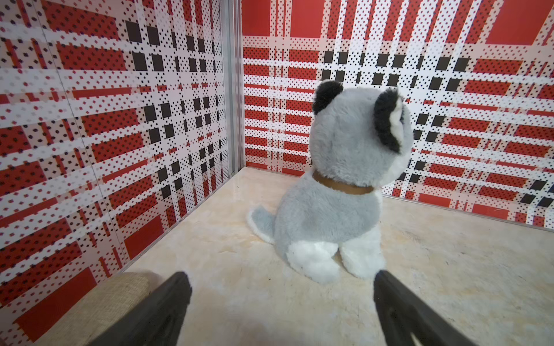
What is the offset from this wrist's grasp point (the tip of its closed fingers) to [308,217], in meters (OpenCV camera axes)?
(0.034, 0.003, 0.141)

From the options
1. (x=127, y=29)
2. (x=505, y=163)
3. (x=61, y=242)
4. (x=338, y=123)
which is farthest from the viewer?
(x=505, y=163)

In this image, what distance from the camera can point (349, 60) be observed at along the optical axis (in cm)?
42.0

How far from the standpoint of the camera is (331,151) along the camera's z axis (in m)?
0.22

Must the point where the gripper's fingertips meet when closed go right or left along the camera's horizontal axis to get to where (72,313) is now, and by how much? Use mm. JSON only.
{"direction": "left", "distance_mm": 192}

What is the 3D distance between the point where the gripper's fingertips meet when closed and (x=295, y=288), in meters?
0.18

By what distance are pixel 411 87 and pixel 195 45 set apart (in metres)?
0.44

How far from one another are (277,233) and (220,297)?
99mm

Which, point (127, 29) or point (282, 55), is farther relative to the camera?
point (282, 55)

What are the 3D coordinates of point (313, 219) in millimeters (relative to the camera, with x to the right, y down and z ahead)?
(40, 54, 233)

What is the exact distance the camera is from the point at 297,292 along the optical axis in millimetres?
244

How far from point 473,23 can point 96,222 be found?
2.211ft

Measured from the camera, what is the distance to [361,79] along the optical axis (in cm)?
42.9

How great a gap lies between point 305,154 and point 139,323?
494mm

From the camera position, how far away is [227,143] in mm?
540

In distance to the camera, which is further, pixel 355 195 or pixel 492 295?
pixel 492 295

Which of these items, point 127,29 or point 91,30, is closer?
point 91,30

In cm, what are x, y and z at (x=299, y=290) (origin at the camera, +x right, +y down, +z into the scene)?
(2.4, 14.1, 24.6)

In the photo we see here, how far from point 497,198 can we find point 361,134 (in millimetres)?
505

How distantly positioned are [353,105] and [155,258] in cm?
31.6

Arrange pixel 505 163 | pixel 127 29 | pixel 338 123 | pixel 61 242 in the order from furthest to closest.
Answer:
pixel 505 163 > pixel 127 29 > pixel 61 242 > pixel 338 123

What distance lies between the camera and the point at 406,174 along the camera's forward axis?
1.591 ft

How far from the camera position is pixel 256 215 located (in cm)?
29.7

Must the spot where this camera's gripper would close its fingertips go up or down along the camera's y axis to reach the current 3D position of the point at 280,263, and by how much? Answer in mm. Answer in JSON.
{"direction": "down", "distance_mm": 73}

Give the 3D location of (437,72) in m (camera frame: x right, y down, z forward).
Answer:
(0.315, -0.184, 0.388)

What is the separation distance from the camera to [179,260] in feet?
0.89

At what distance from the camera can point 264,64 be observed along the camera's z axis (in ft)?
1.54
